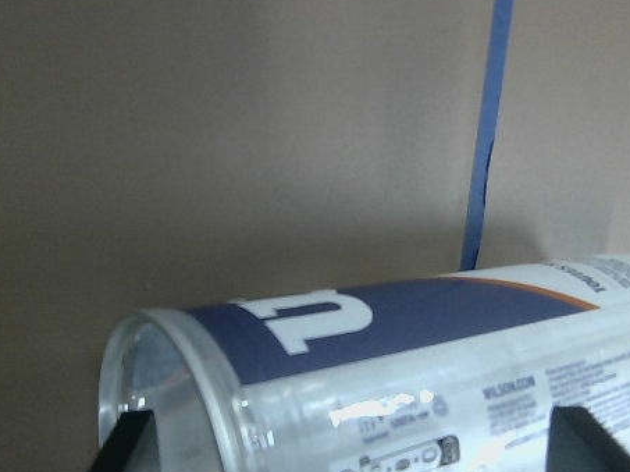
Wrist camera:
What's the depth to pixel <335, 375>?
Looks like 14.7 cm.
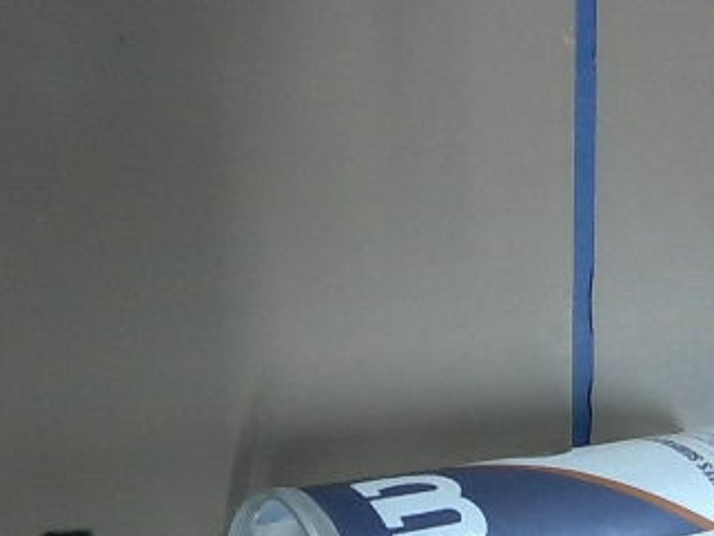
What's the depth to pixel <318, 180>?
Looks like 32.0 cm.
